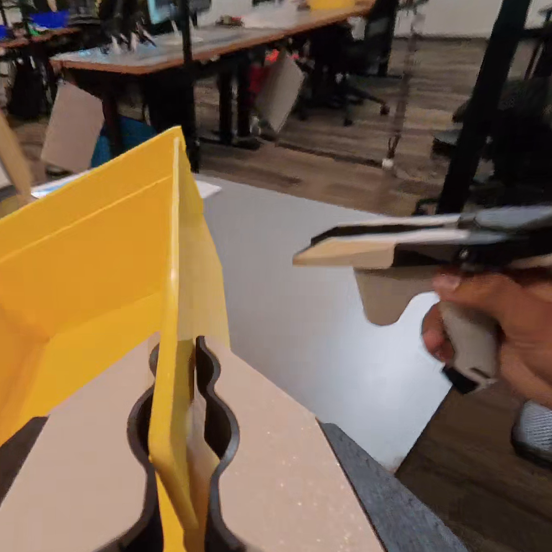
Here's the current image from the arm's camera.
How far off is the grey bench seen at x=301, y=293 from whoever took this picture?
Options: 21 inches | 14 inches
21 inches
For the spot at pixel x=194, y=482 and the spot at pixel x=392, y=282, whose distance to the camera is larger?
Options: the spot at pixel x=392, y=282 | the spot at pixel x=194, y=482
the spot at pixel x=392, y=282
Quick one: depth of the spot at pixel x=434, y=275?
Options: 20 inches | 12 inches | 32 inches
12 inches
